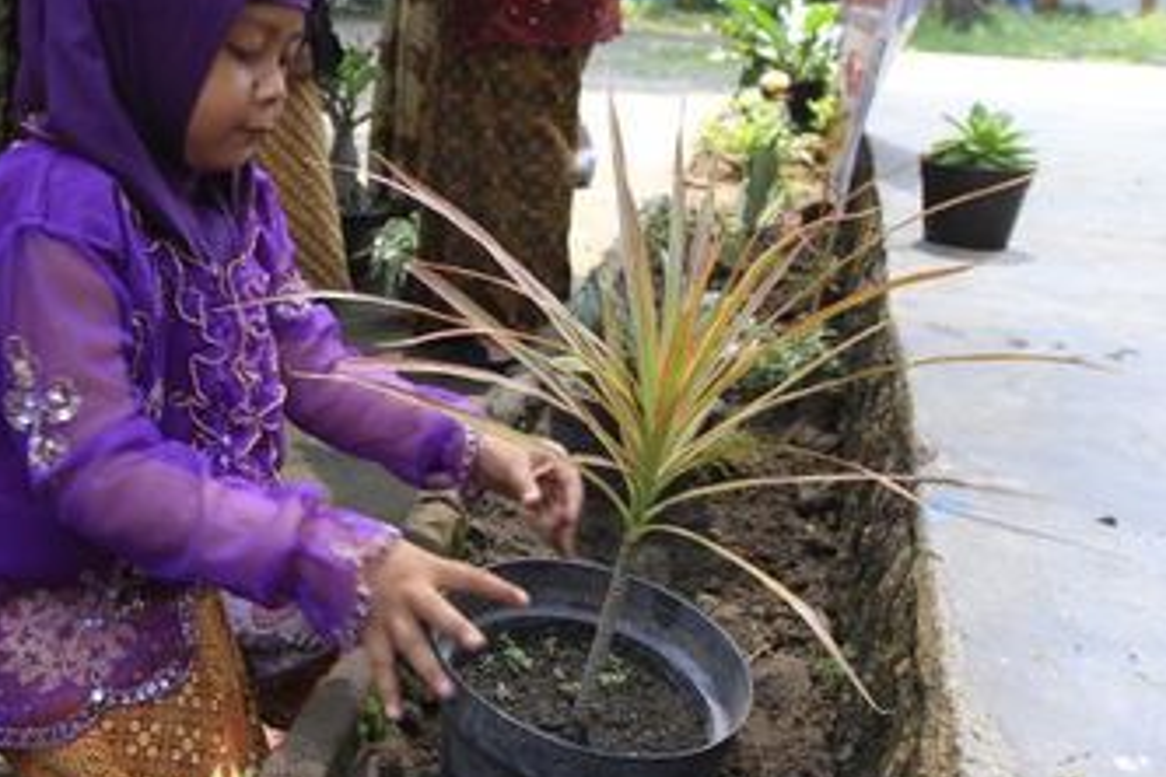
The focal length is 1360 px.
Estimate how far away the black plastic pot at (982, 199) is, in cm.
386.3
